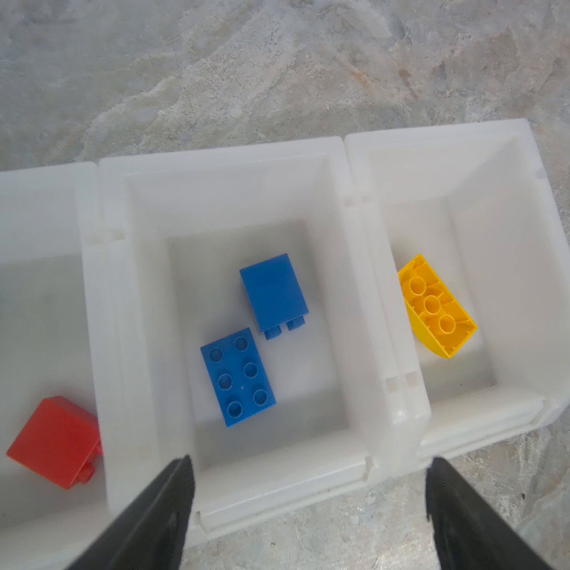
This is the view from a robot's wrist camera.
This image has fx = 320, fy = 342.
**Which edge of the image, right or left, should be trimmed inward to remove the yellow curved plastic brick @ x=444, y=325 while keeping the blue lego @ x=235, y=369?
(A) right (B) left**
A

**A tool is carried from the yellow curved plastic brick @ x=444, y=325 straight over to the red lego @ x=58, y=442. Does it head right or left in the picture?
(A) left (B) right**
A

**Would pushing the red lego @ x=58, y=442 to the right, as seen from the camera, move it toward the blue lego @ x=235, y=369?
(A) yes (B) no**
A

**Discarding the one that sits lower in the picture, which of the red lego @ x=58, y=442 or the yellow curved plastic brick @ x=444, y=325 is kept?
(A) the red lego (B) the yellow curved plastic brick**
B

